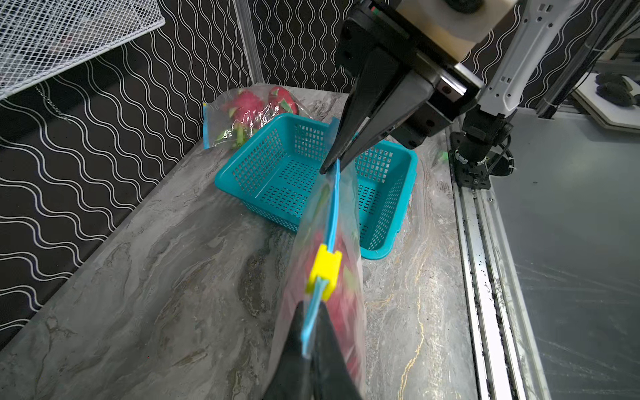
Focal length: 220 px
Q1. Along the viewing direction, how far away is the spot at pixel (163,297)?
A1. 0.393 m

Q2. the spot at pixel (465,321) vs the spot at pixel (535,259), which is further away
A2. the spot at pixel (535,259)

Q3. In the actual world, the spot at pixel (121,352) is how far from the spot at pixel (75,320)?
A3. 0.110 m

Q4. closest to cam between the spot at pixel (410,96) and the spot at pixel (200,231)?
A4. the spot at pixel (410,96)

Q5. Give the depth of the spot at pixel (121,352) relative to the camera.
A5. 0.346 m

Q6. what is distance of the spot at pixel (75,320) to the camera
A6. 0.375 m

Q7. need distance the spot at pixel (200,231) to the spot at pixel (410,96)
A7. 0.474 m

